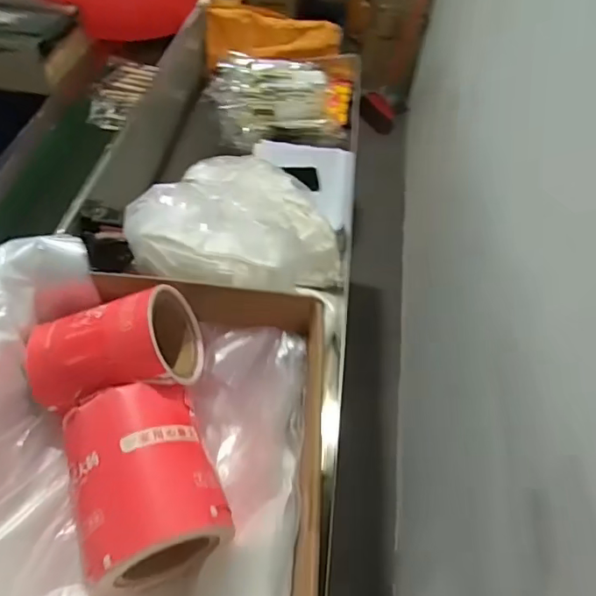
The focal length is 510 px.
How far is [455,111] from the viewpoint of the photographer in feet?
5.61

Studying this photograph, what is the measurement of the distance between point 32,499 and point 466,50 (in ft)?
5.84

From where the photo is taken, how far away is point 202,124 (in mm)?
1300

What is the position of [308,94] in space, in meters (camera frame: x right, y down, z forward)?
(0.028, -0.523, 1.307)

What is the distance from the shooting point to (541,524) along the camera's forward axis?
0.63 metres

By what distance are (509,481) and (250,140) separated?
94.2cm

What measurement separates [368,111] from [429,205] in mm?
1084

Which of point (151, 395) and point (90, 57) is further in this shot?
point (90, 57)

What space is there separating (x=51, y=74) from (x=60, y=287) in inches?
54.45

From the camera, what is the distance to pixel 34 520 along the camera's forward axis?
46.4 centimetres

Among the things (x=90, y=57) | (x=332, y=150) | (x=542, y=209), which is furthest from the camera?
(x=90, y=57)

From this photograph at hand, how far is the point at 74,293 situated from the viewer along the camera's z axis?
0.54 m

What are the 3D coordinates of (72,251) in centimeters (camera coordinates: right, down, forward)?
(-24.1, -4.9, 54.4)

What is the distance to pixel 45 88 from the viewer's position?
5.279 feet

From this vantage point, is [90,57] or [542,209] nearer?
[542,209]

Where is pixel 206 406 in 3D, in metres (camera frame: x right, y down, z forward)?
(-0.106, 0.125, 0.588)

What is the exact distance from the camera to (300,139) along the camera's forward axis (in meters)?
1.23

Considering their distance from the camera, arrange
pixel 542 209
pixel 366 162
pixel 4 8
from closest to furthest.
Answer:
pixel 542 209, pixel 4 8, pixel 366 162

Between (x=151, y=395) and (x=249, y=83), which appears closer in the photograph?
(x=151, y=395)

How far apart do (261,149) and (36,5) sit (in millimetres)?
1019

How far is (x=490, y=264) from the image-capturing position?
3.515ft

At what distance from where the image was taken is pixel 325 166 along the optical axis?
1199 millimetres
